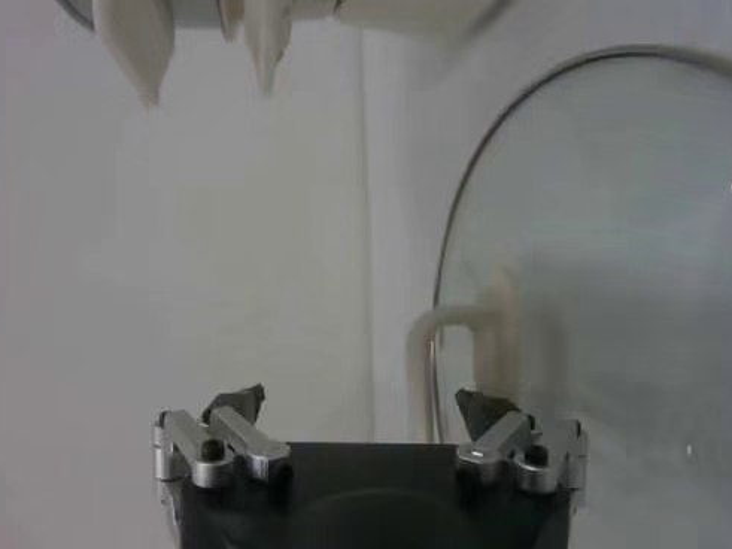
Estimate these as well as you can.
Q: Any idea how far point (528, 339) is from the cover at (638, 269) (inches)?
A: Just about 3.8 inches.
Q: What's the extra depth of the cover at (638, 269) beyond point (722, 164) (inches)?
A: My estimate is 1.3 inches.
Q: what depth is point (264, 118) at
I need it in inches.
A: 21.8 inches.
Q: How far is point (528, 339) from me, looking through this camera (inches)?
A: Maybe 10.8 inches.
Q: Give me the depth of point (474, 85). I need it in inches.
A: Approximately 11.8 inches.
